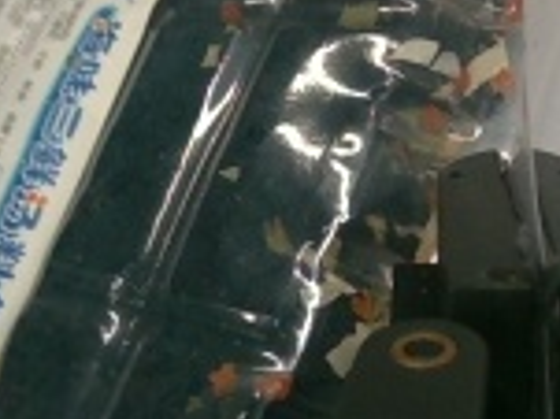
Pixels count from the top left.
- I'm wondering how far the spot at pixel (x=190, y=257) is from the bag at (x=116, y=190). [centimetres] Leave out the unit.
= 2.0
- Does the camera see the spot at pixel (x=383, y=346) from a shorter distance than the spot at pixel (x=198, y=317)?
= yes
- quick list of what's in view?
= clear plastic bag, orange and pale flakes, printed label, black gripper
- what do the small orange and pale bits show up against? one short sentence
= They show up against a very dark, greenish-black background.
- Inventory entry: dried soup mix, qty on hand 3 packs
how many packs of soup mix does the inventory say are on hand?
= 3 packs
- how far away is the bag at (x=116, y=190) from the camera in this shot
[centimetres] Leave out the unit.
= 14.0
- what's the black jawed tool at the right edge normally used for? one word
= gripping
